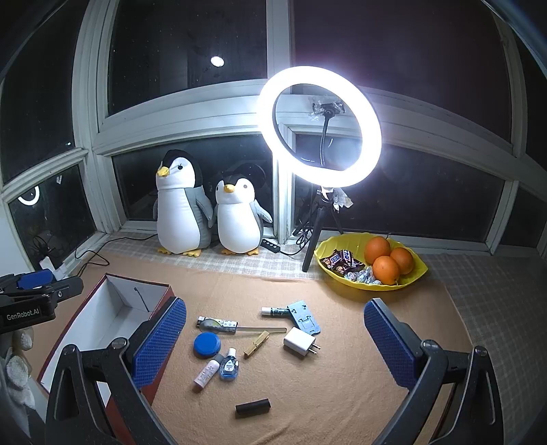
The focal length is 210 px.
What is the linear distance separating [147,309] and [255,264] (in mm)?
299

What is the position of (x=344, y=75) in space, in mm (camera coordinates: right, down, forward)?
(180, -418, 400)

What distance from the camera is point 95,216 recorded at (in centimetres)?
64.5

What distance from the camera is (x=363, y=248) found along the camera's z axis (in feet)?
1.854

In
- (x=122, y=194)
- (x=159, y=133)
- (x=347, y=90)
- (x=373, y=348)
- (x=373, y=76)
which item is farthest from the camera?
(x=122, y=194)

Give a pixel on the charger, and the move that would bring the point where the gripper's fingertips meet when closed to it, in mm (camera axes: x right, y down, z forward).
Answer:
[299,342], offset (42, 143, 203)

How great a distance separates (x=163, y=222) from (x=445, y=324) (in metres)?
0.783

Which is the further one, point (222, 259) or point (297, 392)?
point (222, 259)

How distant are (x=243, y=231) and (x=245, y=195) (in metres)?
0.095

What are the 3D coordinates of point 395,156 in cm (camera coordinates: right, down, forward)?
(34.7, -23.3, 50.0)

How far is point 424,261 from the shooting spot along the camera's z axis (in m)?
0.538

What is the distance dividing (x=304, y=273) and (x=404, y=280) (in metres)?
0.264

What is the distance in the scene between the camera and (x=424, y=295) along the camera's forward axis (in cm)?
42.2

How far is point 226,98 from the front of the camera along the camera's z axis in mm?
433

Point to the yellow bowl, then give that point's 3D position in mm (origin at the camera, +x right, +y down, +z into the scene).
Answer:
(415, 270), at (369, 85, 459)

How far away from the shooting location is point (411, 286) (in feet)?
1.487

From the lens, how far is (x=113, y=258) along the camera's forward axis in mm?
566

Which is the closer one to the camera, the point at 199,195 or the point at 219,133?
the point at 219,133

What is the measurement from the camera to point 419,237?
24.09 inches
